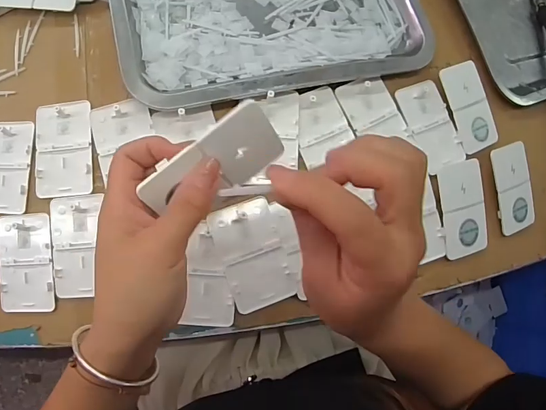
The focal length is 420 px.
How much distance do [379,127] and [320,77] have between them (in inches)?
2.82

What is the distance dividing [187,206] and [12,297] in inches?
8.25

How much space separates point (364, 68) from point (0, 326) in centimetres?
40.7

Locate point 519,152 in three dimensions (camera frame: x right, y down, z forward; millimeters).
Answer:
(265, -49, 382)

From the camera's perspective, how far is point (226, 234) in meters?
0.337

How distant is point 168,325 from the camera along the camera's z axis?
0.755 feet

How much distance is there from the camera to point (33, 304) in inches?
12.02

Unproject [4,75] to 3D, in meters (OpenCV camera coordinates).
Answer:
(-0.257, -0.128, 0.329)

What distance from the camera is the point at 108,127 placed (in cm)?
33.6

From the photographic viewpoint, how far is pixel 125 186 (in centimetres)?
22.6

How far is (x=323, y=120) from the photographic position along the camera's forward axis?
1.206ft

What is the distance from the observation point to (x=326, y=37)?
37.4 centimetres

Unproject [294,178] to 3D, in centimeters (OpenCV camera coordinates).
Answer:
(1.0, -1.2, 18.5)

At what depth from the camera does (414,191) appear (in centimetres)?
18.8

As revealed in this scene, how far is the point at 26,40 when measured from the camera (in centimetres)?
33.6
